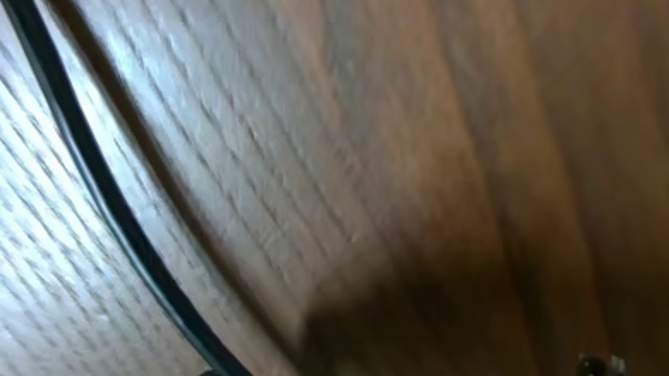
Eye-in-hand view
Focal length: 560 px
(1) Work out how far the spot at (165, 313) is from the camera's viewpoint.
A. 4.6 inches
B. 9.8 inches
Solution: A.
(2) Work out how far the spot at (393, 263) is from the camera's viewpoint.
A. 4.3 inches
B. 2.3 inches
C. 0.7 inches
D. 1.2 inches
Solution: A.
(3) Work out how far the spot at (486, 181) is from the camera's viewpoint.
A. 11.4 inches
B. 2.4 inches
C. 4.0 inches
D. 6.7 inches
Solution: C.
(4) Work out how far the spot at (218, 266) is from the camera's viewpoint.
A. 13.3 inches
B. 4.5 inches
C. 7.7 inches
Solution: B.
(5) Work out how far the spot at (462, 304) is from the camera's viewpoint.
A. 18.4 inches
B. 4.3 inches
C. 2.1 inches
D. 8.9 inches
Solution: B.
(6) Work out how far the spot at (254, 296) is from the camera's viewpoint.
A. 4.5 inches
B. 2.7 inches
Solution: A.
